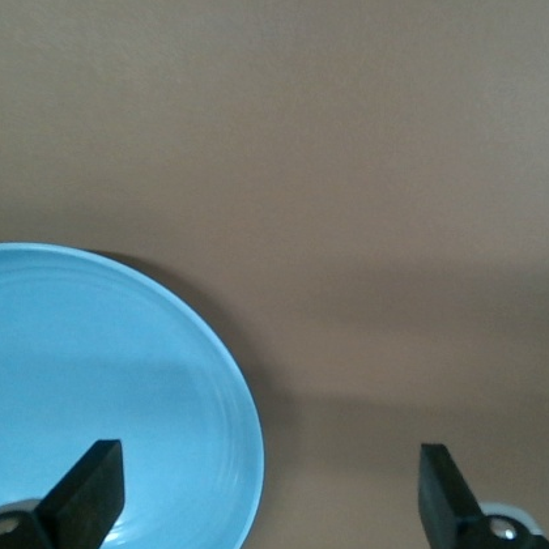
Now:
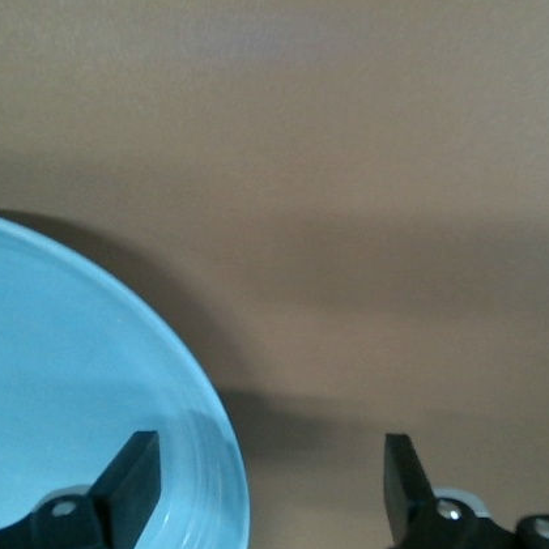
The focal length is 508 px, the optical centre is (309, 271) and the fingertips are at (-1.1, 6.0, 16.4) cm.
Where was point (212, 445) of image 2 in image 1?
[238, 417]
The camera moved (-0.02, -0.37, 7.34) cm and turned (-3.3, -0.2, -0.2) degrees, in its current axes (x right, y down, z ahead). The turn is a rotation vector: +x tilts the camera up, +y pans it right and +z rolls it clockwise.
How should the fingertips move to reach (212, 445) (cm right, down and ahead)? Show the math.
Same point in image 1: (238, 417)
Lens distortion: small
Corrected for the turn = (238, 417) rotated by (3.3, 0.2, 0.2) degrees = (240, 386)
Shift in y = 386 - 445 = -59 px
Pixels from centre = 386 - 271 = 115 px
Depth = (focal length × move down - pixels from centre × move ahead) / shift = (508 × (-0.37) - 115 × 7.34) / (-59) = (-187.96 - 844.1) / (-59) = -1032.06 / (-59) = 17.5 cm
Right of the camera = (x - centre x) × depth / focal length = (212 - 309) × 17.5 / 508 = -3.3 cm
Down from the camera = (y - centre y) × depth / focal length = (445 - 271) × 17.5 / 508 = 6.0 cm
Offset = (right, down, depth) - fingertips = (-3.3, 6.0, 17.5) - (-1.1, 6.0, 16.4) = (-2.2, 0.0, 1.1) cm
Between the fingers? maybe
